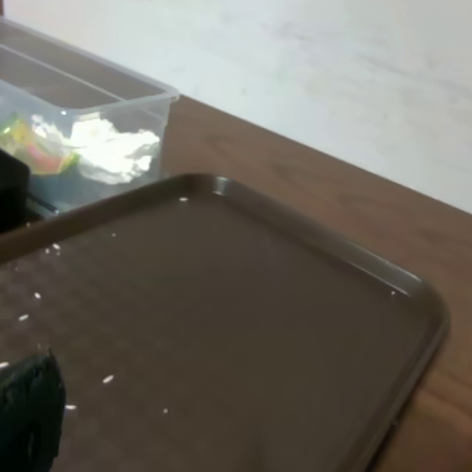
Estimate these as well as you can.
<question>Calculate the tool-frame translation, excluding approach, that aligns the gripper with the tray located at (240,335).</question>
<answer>36 mm left, then 146 mm down.</answer>
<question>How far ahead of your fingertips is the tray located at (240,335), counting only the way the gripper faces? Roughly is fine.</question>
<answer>200 mm.</answer>
